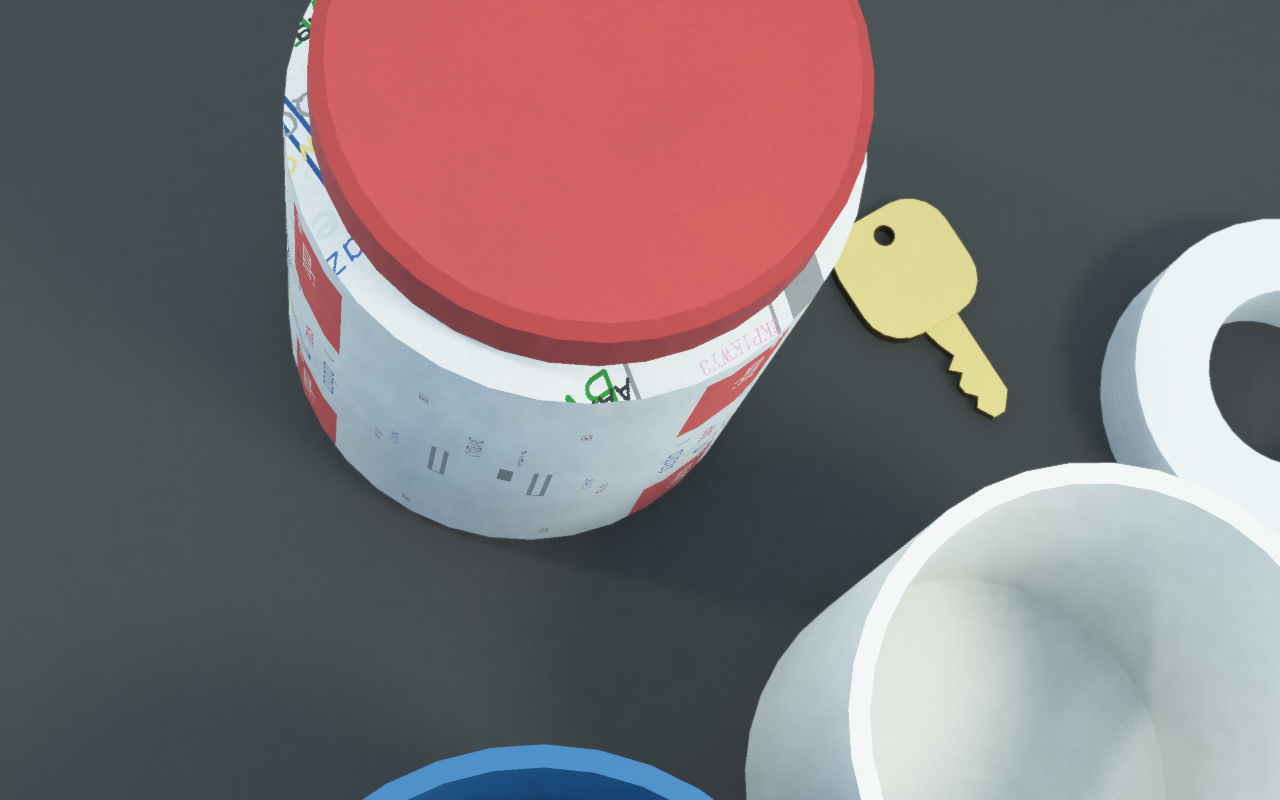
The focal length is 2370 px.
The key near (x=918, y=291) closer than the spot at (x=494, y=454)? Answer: no
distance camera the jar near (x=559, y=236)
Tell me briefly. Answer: Looks like 29.7 centimeters.
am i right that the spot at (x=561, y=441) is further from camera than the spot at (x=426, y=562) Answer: no
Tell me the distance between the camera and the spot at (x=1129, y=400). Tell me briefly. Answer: Its depth is about 41.3 centimeters.
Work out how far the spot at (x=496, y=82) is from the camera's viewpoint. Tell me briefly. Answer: That's 30.1 centimeters.
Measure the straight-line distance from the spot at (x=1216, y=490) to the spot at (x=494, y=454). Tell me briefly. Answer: Best guess: 13.5 centimeters.
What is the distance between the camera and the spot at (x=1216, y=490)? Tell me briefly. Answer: Roughly 40.6 centimeters from the viewpoint.
